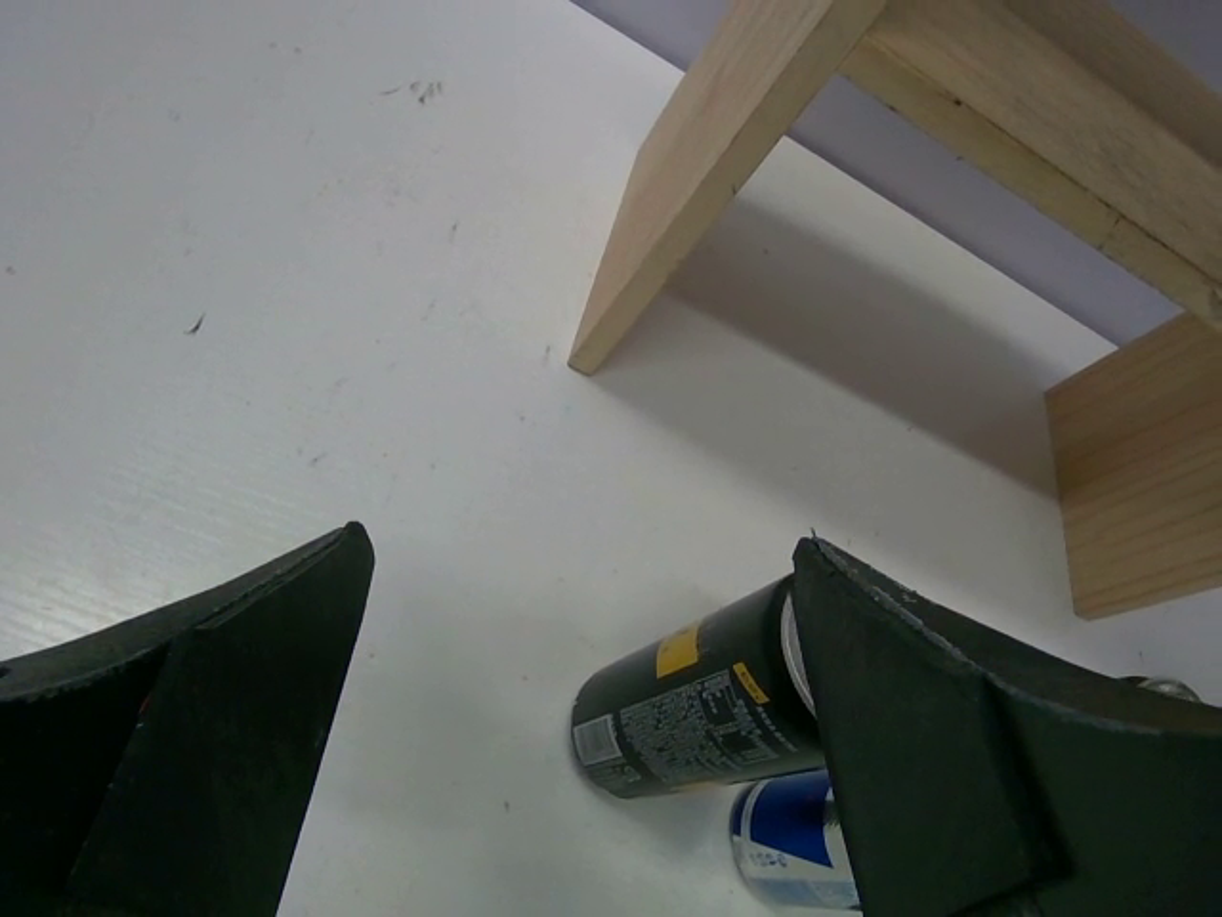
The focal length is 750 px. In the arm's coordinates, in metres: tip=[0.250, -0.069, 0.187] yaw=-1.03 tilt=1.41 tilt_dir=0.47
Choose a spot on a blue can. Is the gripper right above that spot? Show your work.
Blue can: pixel (787, 839)
Going straight down, the gripper lands at: (388, 710)
Gap right in the image ~ 0.153 m
Gap up in the image ~ -0.042 m
Image right, in the arm's axes = (cos(yaw), sin(yaw)) = (cos(-1.03), sin(-1.03)) = (0.515, -0.857)
Image up, in the arm's axes = (-sin(yaw), cos(yaw)) = (0.857, 0.515)
Move = gap right * image right + gap up * image up = 0.153 * (0.515, -0.857) + (-0.042) * (0.857, 0.515) = (0.043, -0.153) m
Target = tip + move = (0.250, -0.069) + (0.043, -0.153) = (0.293, -0.222) m
Distance to move = sqrt(0.043**2 + (-0.153)**2) = 0.159 m
Lined up (within 0.02 m)? 0.159 >= 0.02, so no
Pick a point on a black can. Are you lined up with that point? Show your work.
Black can: pixel (711, 705)
Going straight down, the gripper lands at: (388, 710)
Gap right in the image ~ 0.076 m
Gap up in the image ~ -0.009 m
Image right, in the arm's axes = (cos(yaw), sin(yaw)) = (cos(-1.03), sin(-1.03)) = (0.515, -0.857)
Image up, in the arm's axes = (-sin(yaw), cos(yaw)) = (0.857, 0.515)
Move = gap right * image right + gap up * image up = 0.076 * (0.515, -0.857) + (-0.009) * (0.857, 0.515) = (0.031, -0.070) m
Target = tip + move = (0.250, -0.069) + (0.031, -0.070) = (0.281, -0.139) m
Distance to move = sqrt(0.031**2 + (-0.070)**2) = 0.077 m
Lined up (within 0.02 m)? 0.077 >= 0.02, so no
